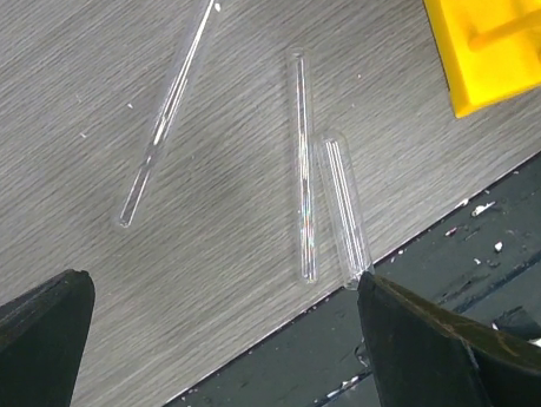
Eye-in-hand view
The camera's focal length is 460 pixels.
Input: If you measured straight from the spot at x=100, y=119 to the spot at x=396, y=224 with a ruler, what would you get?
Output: 20.1 centimeters
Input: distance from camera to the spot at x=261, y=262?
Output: 30.1 centimeters
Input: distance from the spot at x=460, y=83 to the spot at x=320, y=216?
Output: 11.7 centimeters
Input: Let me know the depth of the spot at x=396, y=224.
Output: 31.0 centimeters
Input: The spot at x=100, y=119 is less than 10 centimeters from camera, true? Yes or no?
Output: No
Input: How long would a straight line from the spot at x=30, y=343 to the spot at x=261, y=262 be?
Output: 20.8 centimeters
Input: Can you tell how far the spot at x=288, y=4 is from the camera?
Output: 29.1 centimeters
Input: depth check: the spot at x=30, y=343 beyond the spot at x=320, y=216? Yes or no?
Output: No
